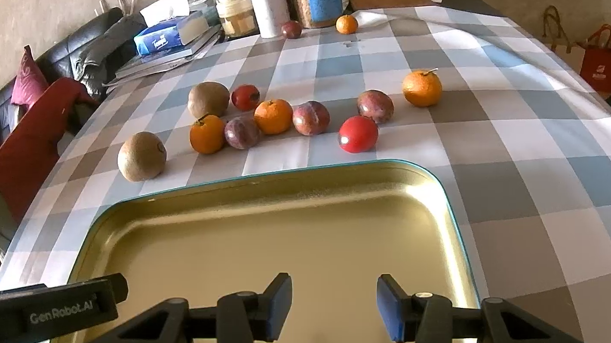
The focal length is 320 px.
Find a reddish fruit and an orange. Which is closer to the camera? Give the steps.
Reddish fruit: pixel (357, 130), depth: about 27.8 cm
Orange: pixel (271, 115), depth: about 31.3 cm
Depths: 27.8 < 31.3
Closer: reddish fruit
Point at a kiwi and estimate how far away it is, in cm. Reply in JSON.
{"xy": [142, 153], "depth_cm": 29.1}
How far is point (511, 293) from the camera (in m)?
0.186
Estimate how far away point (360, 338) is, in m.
0.183
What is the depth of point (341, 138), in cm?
28.7
